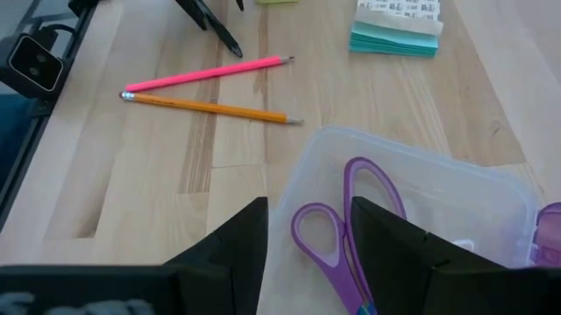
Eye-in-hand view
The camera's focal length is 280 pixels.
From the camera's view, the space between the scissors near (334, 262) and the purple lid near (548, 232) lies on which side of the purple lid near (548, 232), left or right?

left

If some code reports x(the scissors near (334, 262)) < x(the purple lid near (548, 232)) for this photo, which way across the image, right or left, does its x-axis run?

right

